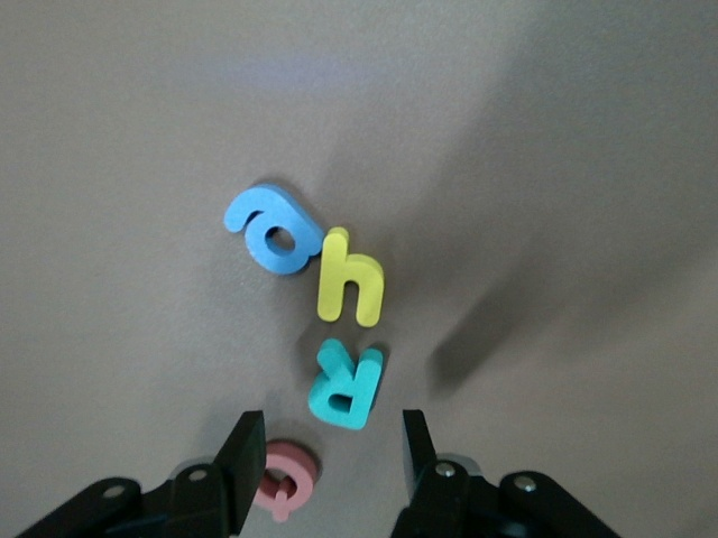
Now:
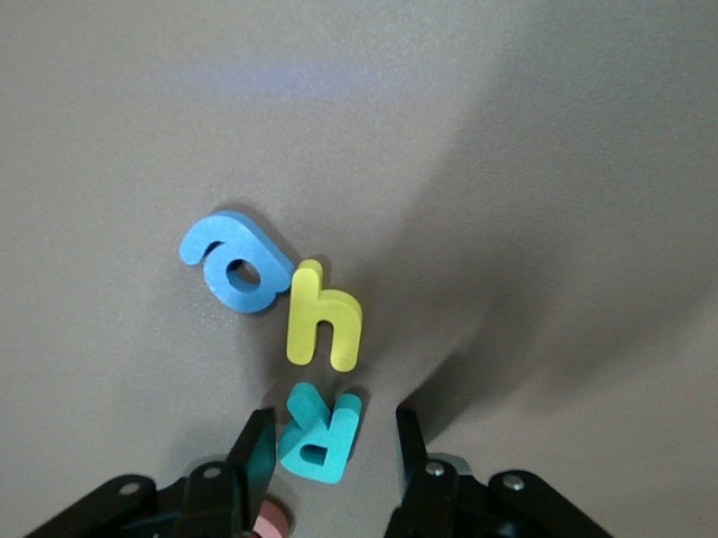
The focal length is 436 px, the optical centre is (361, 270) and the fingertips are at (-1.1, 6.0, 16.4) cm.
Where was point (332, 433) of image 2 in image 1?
[357, 383]
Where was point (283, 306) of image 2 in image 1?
[314, 268]
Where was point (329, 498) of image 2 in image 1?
[353, 444]
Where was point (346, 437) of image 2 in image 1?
[369, 388]
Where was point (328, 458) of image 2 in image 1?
[353, 407]
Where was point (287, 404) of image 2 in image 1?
[317, 357]
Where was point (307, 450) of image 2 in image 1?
[335, 398]
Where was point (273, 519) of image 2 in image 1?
[303, 463]
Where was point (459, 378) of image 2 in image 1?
[473, 334]
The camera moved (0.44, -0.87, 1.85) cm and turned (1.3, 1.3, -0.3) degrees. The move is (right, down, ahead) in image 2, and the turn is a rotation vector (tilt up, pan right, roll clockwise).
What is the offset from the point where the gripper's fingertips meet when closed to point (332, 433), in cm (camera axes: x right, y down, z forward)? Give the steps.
Match in image 1: (357, 383)
Lens distortion: small
With the camera's turn undone = (357, 383) rotated by (-1.3, -1.3, 0.3) degrees = (346, 394)
Parallax in y = 394 - 433 = -39 px
Pixels from centre = 394 - 270 = 124 px
Depth = (focal length * move down - pixels from centre * move ahead) / parallax = (436 * (-0.87) - 124 * 1.85) / (-39) = (-379.32 - 229.4) / (-39) = -608.72 / (-39) = 15.6 cm
Right of the camera = (x - centre x) * depth / focal length = (332 - 361) * 15.6 / 436 = -1.0 cm
Down from the camera = (y - centre y) * depth / focal length = (433 - 270) * 15.6 / 436 = 5.8 cm
From the fingertips = (right, down, depth) - fingertips = (-1.0, 5.8, 15.6) - (-1.1, 6.0, 16.4) = (0.1, -0.2, -0.8) cm
Between the fingers? yes
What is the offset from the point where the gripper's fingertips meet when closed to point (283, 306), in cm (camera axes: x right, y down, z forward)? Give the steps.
Match in image 1: (314, 268)
Lens distortion: small
With the camera's turn undone = (314, 268) rotated by (-1.3, -1.3, 0.3) degrees = (304, 278)
Parallax in y = 278 - 306 = -28 px
Pixels from centre = 278 - 270 = 8 px
Depth = (focal length * move down - pixels from centre * move ahead) / parallax = (436 * (-0.87) - 8 * 1.85) / (-28) = (-379.32 - 14.8) / (-28) = -394.12 / (-28) = 14.1 cm
Right of the camera = (x - centre x) * depth / focal length = (283 - 361) * 14.1 / 436 = -2.5 cm
Down from the camera = (y - centre y) * depth / focal length = (306 - 270) * 14.1 / 436 = 1.2 cm
From the fingertips = (right, down, depth) - fingertips = (-2.5, 1.2, 14.1) - (-1.1, 6.0, 16.4) = (-1.4, -4.8, -2.3) cm
Between the fingers? no
